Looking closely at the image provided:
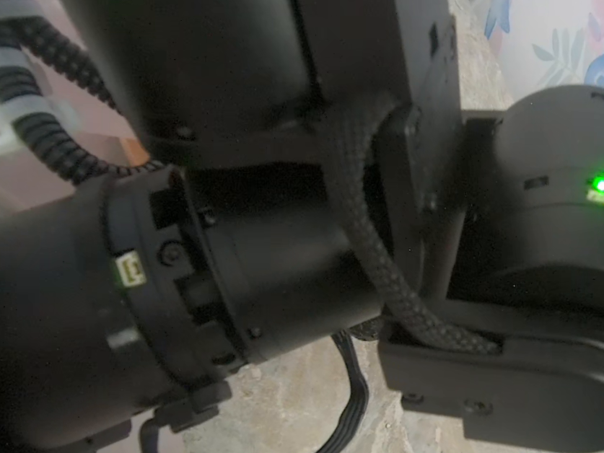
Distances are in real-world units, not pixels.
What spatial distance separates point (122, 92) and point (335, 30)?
4.0 cm

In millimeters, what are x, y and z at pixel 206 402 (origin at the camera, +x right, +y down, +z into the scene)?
(-23, 44, 138)

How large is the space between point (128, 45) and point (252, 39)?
19mm

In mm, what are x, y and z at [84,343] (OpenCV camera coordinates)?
(-46, 26, 126)

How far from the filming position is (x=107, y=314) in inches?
4.94

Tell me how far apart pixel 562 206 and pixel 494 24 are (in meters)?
0.77

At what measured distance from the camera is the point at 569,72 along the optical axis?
654 millimetres

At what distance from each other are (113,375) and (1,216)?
0.05 m

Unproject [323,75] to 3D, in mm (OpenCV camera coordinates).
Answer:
(5, -25, 91)

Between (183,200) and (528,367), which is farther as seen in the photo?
(183,200)

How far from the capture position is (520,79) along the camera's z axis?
721mm

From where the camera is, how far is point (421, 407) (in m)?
0.11

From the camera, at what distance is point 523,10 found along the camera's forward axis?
2.322 feet

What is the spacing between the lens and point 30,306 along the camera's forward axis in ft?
0.42

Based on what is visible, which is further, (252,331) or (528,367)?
(252,331)

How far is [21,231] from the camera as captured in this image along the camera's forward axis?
0.14m

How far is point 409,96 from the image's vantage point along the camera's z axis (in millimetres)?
88

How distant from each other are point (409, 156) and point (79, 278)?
3.17 inches

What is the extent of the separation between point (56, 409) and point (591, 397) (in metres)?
0.12

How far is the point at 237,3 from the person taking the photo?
0.08 meters

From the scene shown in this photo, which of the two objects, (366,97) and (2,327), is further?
(2,327)
